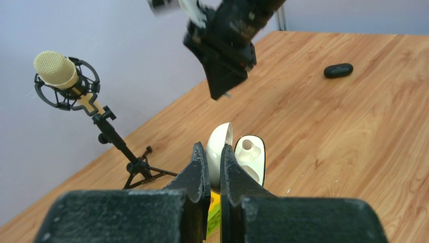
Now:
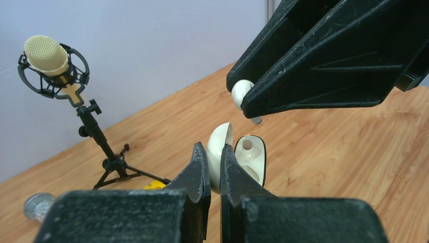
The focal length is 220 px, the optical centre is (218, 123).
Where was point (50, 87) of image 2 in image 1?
[66, 100]
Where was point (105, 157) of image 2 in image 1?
[128, 161]
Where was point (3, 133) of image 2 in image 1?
[38, 151]
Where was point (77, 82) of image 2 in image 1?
[90, 91]
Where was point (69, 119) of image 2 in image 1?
[93, 129]
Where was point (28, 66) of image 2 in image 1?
[43, 83]
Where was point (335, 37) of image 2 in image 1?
moved
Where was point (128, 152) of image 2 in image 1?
[151, 154]
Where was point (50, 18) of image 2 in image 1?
[60, 36]
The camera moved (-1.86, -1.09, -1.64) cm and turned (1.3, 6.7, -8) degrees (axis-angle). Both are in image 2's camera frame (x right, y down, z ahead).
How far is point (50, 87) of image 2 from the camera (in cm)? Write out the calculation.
In image 1: (66, 100)
Lens distortion: small
Without the rotation = (66, 100) rotated by (-1.3, -6.7, 8) degrees = (30, 78)
Disparity in x = 30 − 50 = -20 px
Pixels from centre = 30 − 218 = -188 px
Depth = (focal length × move right − pixels from centre × move ahead) / disparity = (220 × (-1.86) − (-188) × (-1.64)) / (-20) = (-409.2 − 308.32) / (-20) = -717.52 / (-20) = 35.9 cm
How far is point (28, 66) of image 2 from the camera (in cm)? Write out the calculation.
In image 1: (43, 83)
Lens distortion: small
Without the rotation = (43, 83) rotated by (-1.3, -6.7, 8) degrees = (6, 56)
Disparity in x = 6 − 28 = -22 px
Pixels from centre = 6 − 218 = -212 px
Depth = (focal length × move right − pixels from centre × move ahead) / disparity = (220 × (-1.86) − (-212) × (-1.64)) / (-22) = (-409.2 − 347.68) / (-22) = -756.88 / (-22) = 34.4 cm
